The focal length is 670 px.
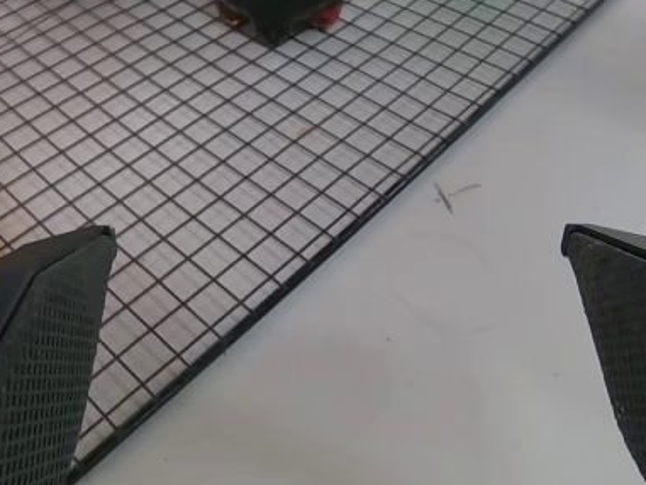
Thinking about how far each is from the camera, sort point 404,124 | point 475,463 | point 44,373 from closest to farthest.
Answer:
point 44,373 < point 475,463 < point 404,124

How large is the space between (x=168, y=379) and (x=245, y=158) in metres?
0.088

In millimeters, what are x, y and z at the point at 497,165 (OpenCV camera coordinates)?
(63, -28, 244)

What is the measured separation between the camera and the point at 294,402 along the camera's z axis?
7.47 inches

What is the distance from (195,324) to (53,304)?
0.125 m

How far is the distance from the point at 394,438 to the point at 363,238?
0.220 ft

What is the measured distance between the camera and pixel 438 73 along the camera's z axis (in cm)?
27.4

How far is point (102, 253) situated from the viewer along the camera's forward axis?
0.098 metres

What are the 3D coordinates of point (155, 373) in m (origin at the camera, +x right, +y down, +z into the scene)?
(-0.048, 0.037, 0.192)

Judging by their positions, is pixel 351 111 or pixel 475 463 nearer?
pixel 475 463

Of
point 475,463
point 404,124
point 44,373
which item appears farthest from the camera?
point 404,124

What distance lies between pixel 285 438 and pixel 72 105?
161mm

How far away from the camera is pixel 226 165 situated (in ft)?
0.794

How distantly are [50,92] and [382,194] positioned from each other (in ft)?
0.475

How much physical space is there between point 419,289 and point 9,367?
158 mm

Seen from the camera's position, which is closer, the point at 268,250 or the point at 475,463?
the point at 475,463

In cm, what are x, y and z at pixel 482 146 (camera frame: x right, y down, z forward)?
(5.9, -3.6, 24.9)

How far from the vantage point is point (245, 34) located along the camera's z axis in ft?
0.946

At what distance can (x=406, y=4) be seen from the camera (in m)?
0.306

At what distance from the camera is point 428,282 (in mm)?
214

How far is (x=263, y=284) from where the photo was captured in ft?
0.694

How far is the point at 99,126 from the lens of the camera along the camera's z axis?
0.833 ft

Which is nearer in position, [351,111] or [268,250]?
[268,250]
